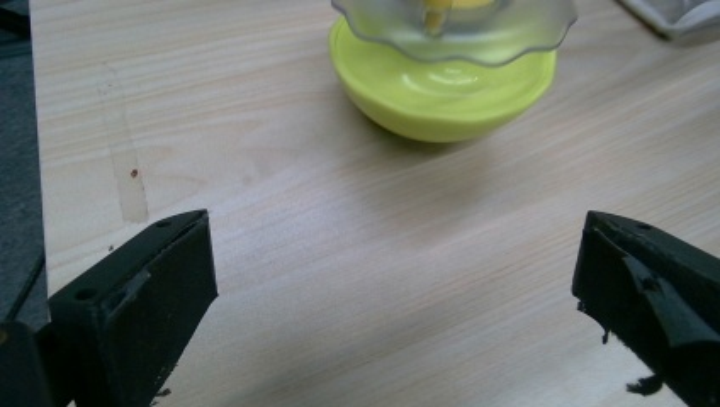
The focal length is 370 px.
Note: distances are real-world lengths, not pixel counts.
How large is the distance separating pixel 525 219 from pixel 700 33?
0.580ft

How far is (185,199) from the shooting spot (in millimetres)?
148

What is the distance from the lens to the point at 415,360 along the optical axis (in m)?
0.128

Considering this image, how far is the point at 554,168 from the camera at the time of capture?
0.168 m

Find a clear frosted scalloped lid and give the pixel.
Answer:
[455,29]

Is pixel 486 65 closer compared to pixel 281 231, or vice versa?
pixel 486 65

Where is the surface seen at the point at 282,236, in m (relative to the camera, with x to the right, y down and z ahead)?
(-0.030, 0.013, 0.144)

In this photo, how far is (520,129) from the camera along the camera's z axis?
17.6 cm

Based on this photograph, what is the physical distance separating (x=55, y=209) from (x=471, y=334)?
165mm

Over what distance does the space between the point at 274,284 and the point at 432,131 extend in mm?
80

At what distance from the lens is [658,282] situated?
65mm

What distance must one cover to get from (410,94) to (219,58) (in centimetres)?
11.1

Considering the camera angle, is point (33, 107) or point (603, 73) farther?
point (33, 107)

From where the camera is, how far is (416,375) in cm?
12.6

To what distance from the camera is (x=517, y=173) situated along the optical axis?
0.165 m

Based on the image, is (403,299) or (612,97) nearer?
(403,299)

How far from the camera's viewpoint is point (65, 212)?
0.142 m

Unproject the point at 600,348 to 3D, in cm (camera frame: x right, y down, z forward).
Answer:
(8.8, 5.3, 13.4)
